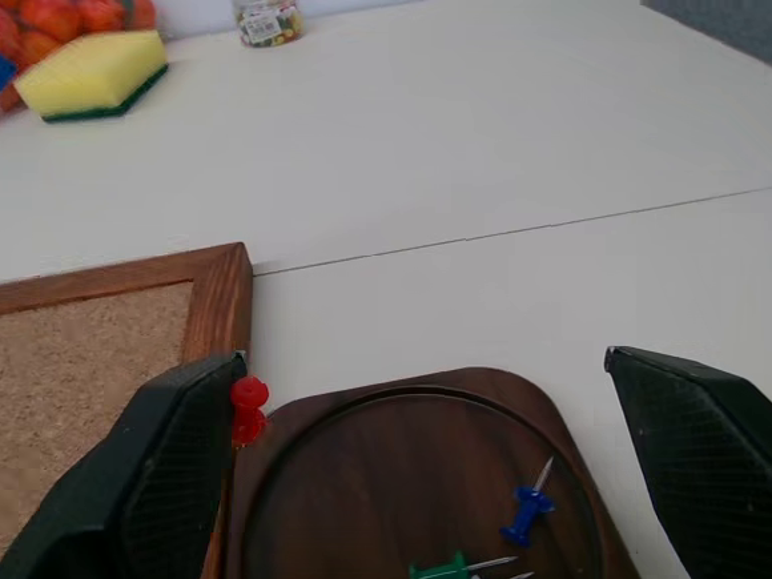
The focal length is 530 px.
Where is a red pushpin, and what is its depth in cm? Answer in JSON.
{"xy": [246, 402], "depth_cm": 9.4}
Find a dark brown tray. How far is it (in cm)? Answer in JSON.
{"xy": [381, 519], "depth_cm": 13.6}
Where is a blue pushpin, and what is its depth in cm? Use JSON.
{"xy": [530, 506], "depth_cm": 13.3}
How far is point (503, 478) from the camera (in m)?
0.14
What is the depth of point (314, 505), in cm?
14.0
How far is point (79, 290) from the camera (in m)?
0.21
